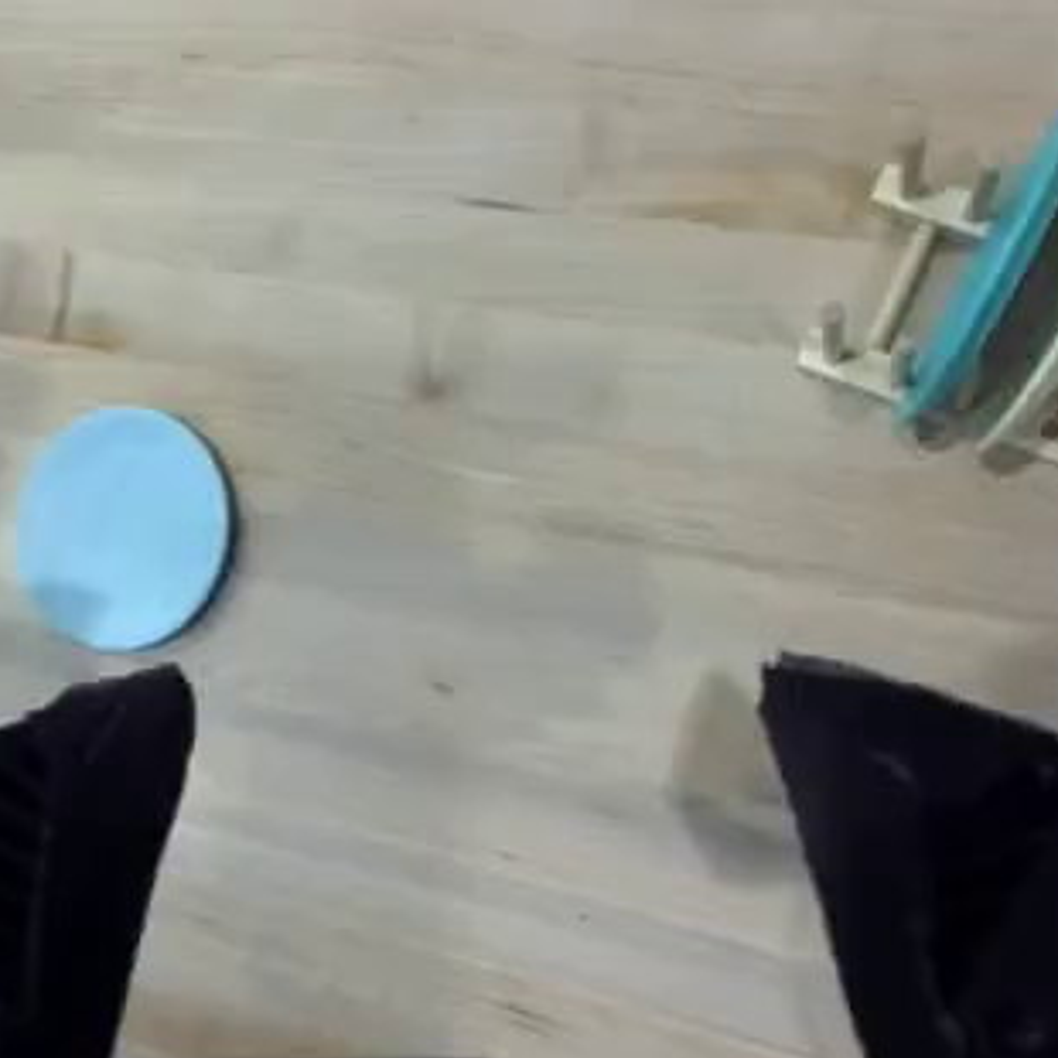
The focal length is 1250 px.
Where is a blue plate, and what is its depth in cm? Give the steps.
Position in the image: (124, 527)
Endpoints: (105, 648), (146, 406)
Apparent span = sqrt((146 - 105)**2 + (648 - 406)**2) = 245 px
Actual span ~ 11.5 cm
Distance from the camera = focal length * actual span / apparent span = 1250 * 11.5 / 245 = 58.7 cm
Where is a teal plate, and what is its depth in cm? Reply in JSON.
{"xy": [994, 240], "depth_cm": 37.3}
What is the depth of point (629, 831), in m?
0.510
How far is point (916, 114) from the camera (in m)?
0.491
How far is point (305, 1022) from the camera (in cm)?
55.0
